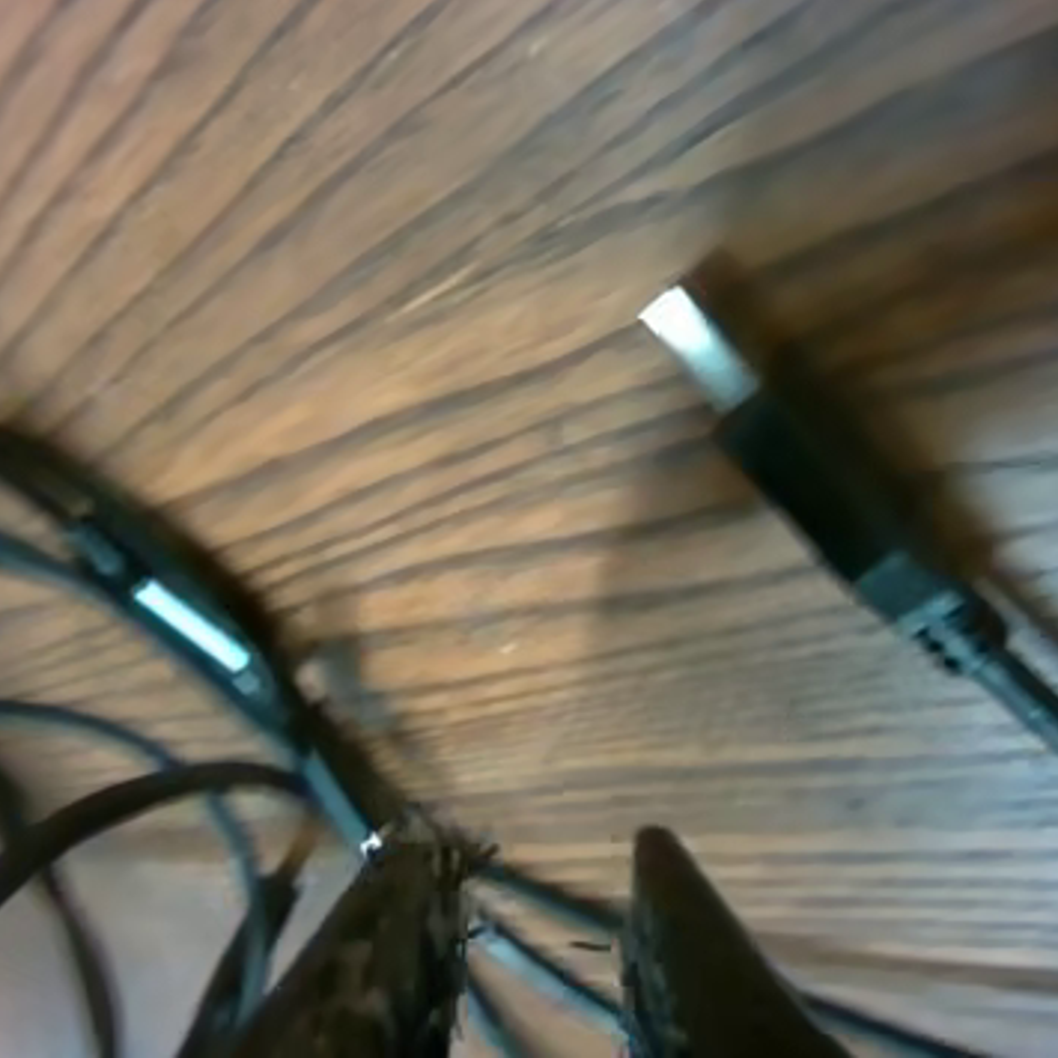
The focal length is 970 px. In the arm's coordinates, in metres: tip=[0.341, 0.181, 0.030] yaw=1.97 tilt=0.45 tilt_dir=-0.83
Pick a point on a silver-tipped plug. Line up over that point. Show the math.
Silver-tipped plug: pixel (785, 448)
Spot straight below the gripper: (680, 638)
Gap right in the picture ≈ 0.011 m
Gap up in the picture ≈ 0.034 m
Picture right, in the arm's axes = (cos(yaw), sin(yaw)) = (cos(1.97), sin(1.97)) = (-0.389, 0.921)
Picture up, in the arm's axes = (-sin(yaw), cos(yaw)) = (-0.921, -0.389)
Move = gap right × picture right + gap up × picture up = 0.011 × (-0.389, 0.921) + 0.034 × (-0.921, -0.389) = (-0.036, -0.003) m
Target = tip + move = (0.341, 0.181) + (-0.036, -0.003) = (0.305, 0.178) m
Distance to move = √((-0.036)² + (-0.003)²) = 0.036 m
Lined up before moving (within 0.02 m)? 0.036 ≥ 0.02, so no
